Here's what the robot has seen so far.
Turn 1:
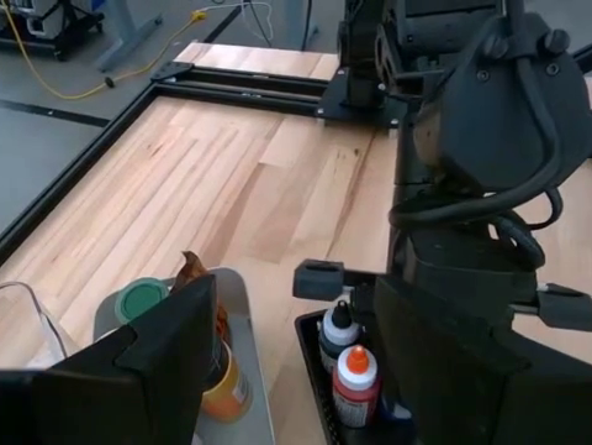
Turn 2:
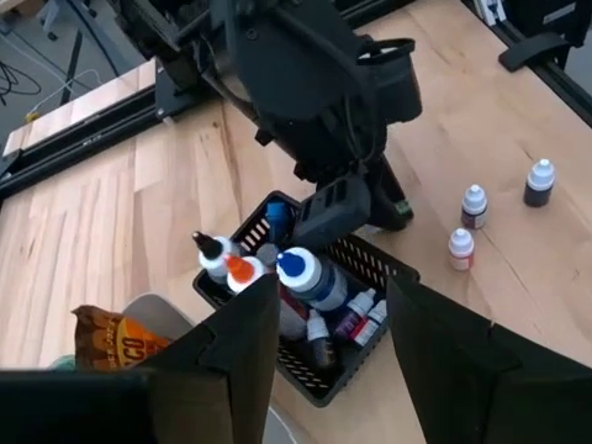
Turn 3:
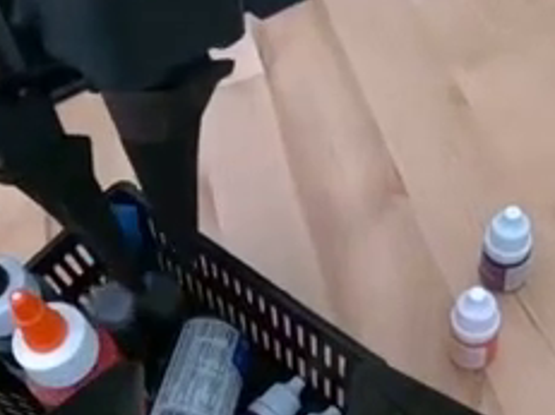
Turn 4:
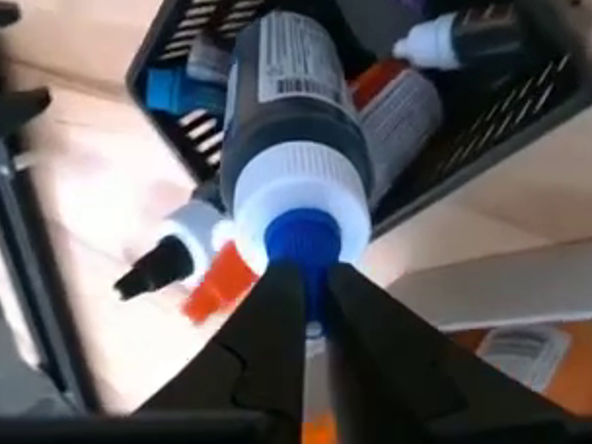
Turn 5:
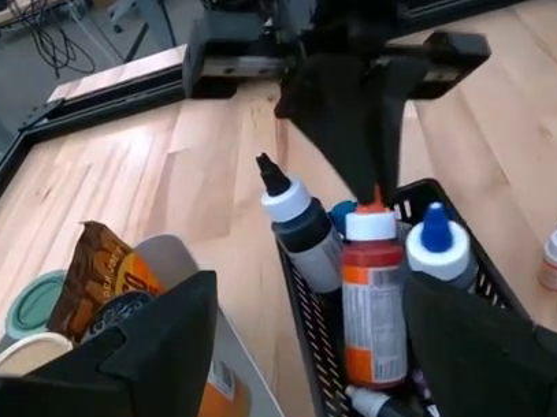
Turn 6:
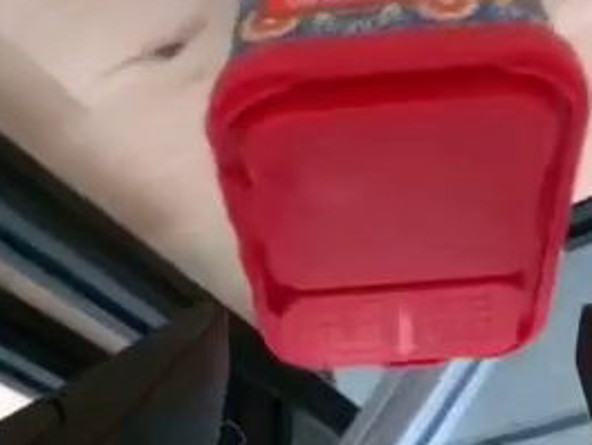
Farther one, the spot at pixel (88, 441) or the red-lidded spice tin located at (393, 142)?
red-lidded spice tin located at (393, 142)
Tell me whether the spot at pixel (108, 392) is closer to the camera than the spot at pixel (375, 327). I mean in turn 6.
yes
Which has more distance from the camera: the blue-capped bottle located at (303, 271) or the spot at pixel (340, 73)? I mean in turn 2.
blue-capped bottle located at (303, 271)
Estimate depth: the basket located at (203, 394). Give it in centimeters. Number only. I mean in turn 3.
28.5
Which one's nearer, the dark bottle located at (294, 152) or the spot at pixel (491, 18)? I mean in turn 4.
dark bottle located at (294, 152)
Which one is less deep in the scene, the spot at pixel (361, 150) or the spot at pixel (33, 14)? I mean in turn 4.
spot at pixel (361, 150)
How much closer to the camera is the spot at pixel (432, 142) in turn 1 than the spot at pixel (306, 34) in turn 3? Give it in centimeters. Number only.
27.0
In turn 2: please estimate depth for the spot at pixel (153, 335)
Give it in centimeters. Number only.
31.9
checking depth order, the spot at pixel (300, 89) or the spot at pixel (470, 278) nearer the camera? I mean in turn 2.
spot at pixel (300, 89)
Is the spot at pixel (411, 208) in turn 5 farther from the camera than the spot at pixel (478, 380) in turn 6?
yes
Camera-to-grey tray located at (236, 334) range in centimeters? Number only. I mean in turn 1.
40.2
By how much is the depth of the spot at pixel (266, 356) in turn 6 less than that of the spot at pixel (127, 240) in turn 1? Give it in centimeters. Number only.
24.8
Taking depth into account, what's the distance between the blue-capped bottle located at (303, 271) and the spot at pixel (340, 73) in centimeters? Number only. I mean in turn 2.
11.9
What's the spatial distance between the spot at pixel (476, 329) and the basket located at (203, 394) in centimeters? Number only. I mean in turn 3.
10.7
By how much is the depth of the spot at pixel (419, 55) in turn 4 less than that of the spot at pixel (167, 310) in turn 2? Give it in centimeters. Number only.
12.1
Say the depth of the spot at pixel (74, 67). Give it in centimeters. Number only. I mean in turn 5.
327.7
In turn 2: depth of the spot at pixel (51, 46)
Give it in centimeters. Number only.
319.9
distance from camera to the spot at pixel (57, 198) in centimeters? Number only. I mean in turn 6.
21.0
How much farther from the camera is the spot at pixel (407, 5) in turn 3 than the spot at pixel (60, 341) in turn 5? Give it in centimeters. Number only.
25.8
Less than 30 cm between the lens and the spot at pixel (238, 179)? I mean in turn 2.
no
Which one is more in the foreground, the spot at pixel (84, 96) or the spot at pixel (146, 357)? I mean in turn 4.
spot at pixel (84, 96)
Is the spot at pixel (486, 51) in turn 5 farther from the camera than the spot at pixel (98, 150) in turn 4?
no
